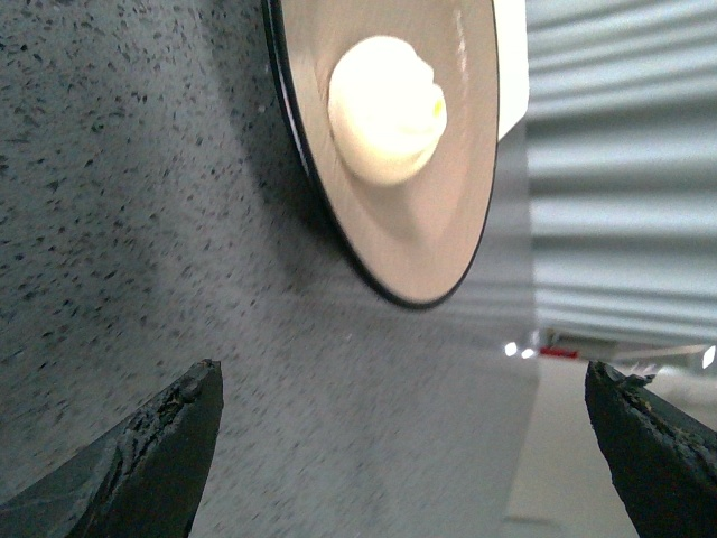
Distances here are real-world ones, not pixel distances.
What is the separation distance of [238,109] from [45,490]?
0.140 meters

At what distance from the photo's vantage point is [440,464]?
372mm

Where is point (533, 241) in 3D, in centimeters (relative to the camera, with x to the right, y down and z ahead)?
(28.2, -5.3, 71.8)

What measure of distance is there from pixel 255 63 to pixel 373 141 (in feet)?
0.186

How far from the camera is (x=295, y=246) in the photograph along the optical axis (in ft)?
0.647

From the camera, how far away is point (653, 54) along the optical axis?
20.09 inches

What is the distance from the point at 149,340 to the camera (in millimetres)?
139

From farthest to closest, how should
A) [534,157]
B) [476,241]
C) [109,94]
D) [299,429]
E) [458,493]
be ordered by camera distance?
1. [534,157]
2. [458,493]
3. [476,241]
4. [299,429]
5. [109,94]

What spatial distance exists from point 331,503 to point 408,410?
0.096m

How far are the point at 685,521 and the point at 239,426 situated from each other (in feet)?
0.468

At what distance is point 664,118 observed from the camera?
0.550 metres

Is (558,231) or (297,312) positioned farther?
(558,231)

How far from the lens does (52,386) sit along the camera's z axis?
0.116 meters

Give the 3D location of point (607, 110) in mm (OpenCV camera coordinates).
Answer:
(320, -212, 570)

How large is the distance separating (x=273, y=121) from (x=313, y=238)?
5.4 cm

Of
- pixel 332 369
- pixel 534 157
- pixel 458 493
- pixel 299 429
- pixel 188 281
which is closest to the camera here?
pixel 188 281

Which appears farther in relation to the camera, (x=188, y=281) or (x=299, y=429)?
(x=299, y=429)

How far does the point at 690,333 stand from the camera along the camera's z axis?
2.082ft

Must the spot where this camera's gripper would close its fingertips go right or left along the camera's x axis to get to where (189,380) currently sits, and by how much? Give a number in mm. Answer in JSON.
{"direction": "left", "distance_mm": 41}

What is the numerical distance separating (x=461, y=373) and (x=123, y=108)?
349 mm

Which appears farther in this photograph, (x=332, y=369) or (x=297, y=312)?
(x=332, y=369)

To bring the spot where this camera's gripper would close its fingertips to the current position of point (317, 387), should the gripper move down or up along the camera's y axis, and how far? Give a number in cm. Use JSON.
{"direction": "down", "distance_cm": 3.2}

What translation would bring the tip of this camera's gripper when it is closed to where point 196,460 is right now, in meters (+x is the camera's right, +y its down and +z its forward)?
(-0.040, 0.014, -0.013)

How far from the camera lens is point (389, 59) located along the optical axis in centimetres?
16.5

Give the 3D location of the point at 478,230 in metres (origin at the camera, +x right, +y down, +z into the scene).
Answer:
(0.074, -0.027, 0.274)

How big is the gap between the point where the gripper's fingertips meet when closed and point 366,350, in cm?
15.8

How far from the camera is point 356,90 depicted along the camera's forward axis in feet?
0.535
